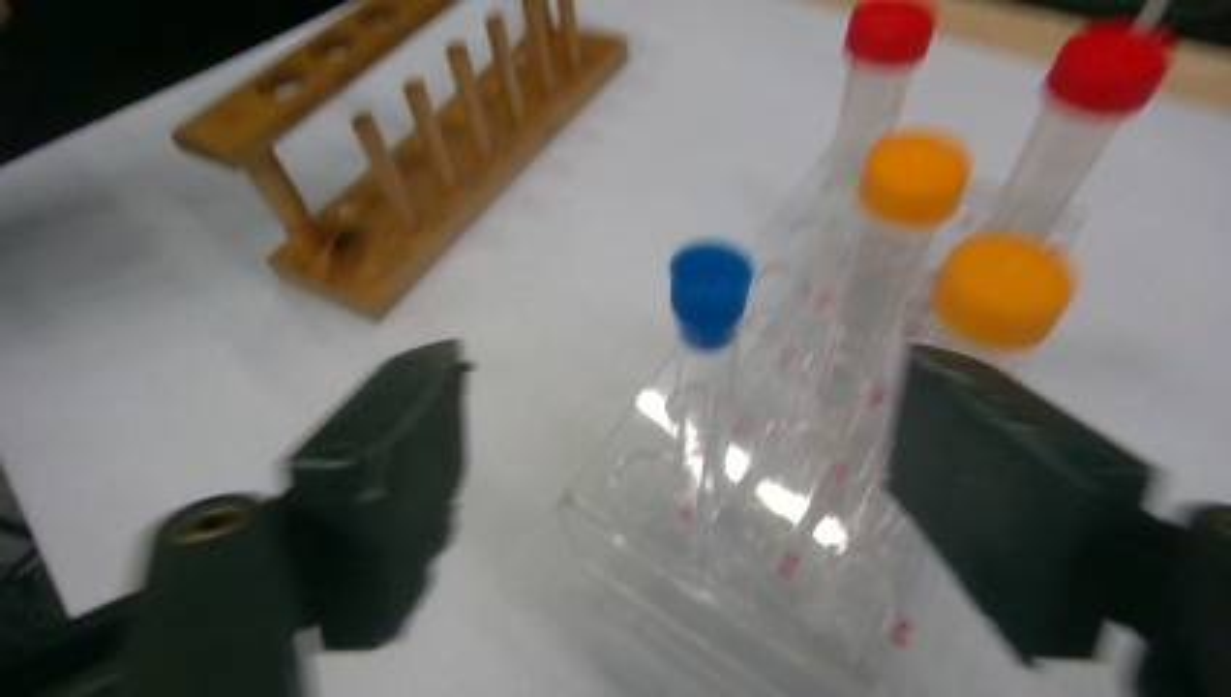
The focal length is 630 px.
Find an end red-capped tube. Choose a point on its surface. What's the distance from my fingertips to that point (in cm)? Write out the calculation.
Where the fingertips would meet: at (664, 384), depth ≈ 11.2 cm
End red-capped tube: at (889, 47), depth ≈ 15.8 cm
Ahead = object depth − fingertip depth = 15.8 − 11.2 = 4.6 cm
Right of the fingertips ≈ 6.0 cm
Down from the fingertips ≈ -8.2 cm
Straight-line distance = √(ahead² + right² + down²) = √(4.6² + 6.0² + (-8.2)²) = 11.2 cm
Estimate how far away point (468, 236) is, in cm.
31.5
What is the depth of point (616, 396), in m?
0.248
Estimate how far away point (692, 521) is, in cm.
14.4
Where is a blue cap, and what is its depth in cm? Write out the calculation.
Location: (712, 265)
Opposite edges: (711, 242), (711, 347)
Apparent size = 347 − 242 = 105 px
Actual size ≈ 2.1 cm
Depth = focal length × actual size ÷ apparent size = 630 × 2.1 ÷ 105 = 12.6 cm
